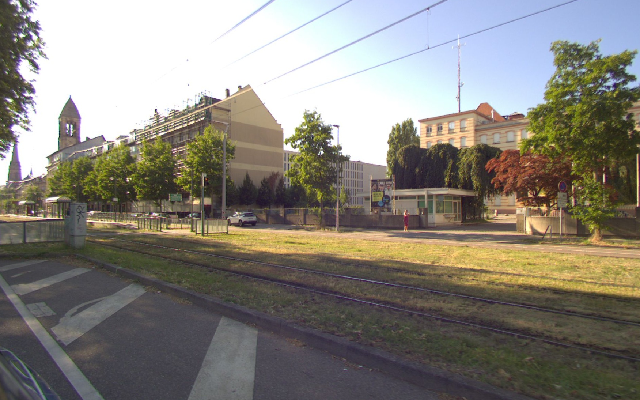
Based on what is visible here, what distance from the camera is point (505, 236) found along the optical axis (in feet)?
80.3

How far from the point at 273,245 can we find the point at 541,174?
16649 mm

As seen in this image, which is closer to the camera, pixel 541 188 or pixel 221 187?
pixel 541 188

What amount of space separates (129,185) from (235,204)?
946 inches

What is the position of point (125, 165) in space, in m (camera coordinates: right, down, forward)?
(-29.16, -5.03, 54.84)

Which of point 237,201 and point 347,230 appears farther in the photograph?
point 237,201

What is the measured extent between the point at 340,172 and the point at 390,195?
17.3 ft

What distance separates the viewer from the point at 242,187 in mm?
55570

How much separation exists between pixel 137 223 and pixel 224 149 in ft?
45.7

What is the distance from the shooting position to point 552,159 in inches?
871

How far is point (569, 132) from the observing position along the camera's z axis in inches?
694

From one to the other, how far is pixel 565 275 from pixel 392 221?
2290cm

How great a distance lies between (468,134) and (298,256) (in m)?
73.8

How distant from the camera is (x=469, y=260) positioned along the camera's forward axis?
1124 centimetres

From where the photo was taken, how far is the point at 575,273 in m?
9.02

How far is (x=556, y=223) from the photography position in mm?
22965

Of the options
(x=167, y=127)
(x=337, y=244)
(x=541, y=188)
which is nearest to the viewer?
(x=337, y=244)

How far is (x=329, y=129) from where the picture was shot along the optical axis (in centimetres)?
3082

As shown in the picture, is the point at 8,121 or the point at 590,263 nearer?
the point at 590,263

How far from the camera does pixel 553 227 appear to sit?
2306 centimetres

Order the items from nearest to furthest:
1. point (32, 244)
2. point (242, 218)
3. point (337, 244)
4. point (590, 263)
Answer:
point (590, 263), point (32, 244), point (337, 244), point (242, 218)

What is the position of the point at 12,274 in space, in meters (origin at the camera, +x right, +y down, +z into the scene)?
(-6.61, 1.55, 7.89)

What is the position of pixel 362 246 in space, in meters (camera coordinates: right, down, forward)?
(1.87, 1.96, 15.88)
